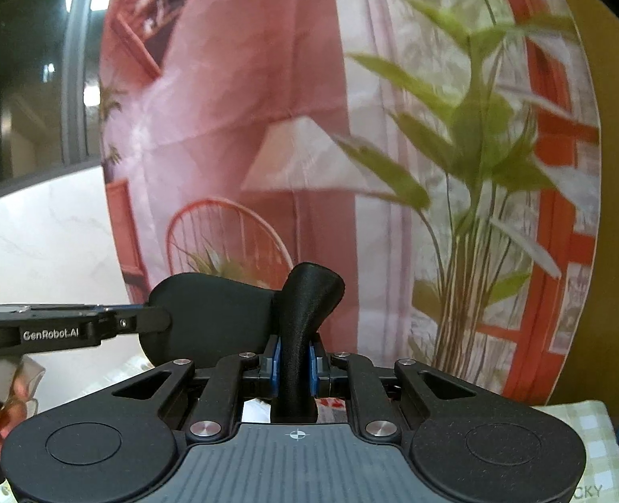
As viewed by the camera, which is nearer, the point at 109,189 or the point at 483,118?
the point at 483,118

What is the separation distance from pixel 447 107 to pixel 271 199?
1.084 ft

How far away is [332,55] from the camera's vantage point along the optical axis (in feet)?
1.28

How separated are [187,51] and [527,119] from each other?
25.82 inches

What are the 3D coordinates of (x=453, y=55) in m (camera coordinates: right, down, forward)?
(0.201, -0.273, 0.311)

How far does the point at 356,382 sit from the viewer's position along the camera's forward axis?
0.252 ft

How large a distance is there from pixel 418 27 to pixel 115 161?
85.6cm

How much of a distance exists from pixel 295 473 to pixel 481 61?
45.9 cm

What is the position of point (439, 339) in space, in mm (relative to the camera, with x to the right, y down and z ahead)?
(213, 140, 441)

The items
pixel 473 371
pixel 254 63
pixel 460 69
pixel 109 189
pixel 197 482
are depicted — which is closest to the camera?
pixel 197 482

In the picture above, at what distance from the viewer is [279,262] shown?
55.4 cm

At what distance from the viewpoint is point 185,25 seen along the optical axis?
1.623 ft

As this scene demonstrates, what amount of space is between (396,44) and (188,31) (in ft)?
1.53

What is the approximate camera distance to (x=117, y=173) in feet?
2.47

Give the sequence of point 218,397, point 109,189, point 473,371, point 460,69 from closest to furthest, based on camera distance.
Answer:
point 218,397 → point 460,69 → point 473,371 → point 109,189

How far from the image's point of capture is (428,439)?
49 millimetres

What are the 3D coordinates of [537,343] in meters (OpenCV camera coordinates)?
(0.362, 0.137, 0.351)

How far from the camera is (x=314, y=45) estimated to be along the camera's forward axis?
0.40 m

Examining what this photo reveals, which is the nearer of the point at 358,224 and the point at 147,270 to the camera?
the point at 358,224

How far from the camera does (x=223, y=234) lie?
0.60m

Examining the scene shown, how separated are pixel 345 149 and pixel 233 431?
1.410ft

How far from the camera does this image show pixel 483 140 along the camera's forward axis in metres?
0.33

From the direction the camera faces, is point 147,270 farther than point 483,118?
Yes
